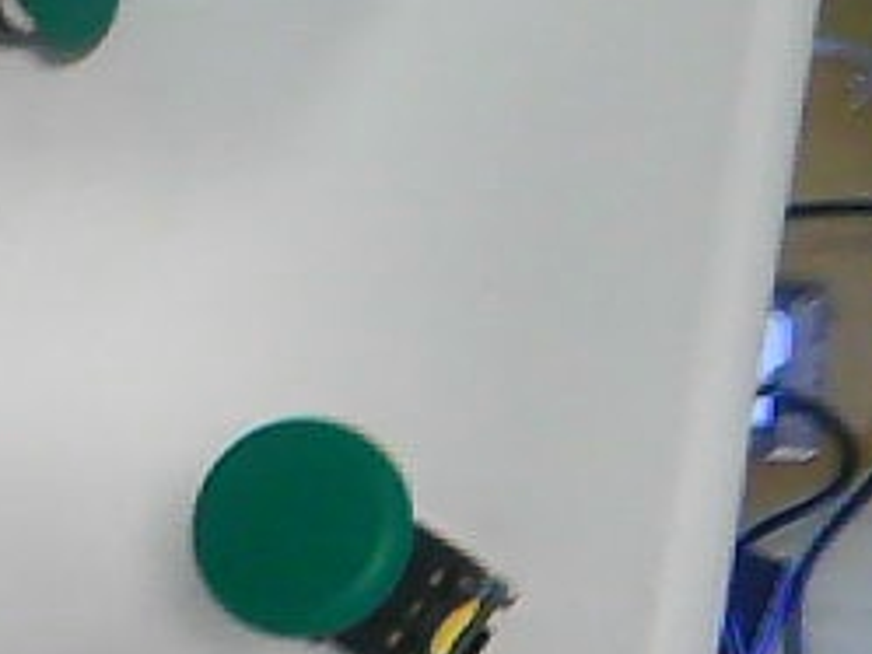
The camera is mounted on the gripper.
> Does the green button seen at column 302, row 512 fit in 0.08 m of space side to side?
Yes
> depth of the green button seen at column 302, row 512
About 0.278 m
